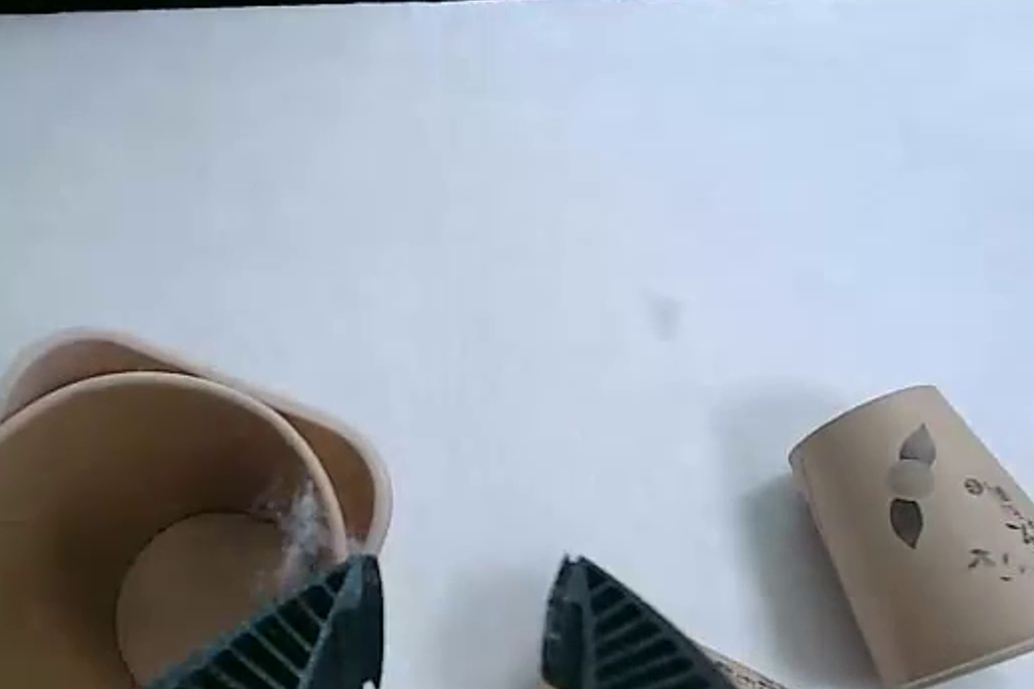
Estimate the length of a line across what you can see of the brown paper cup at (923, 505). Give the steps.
Actual size ≈ 7.9 cm
Edges: (878, 398), (989, 663)
Size in the image = √((989 - 878)² + (663 - 398)²) = 287 px
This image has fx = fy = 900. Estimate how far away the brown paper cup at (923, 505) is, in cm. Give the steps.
Distance = focal length × actual size / size in the image = 900 × 7.9 / 287 = 24.8 cm
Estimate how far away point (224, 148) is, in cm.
35.2
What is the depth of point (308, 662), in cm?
11.0
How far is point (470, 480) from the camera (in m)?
0.316
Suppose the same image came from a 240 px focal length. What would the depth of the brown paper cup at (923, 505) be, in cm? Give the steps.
Distance = focal length × actual size / size in the image = 240 × 7.9 / 287 = 6.6 cm
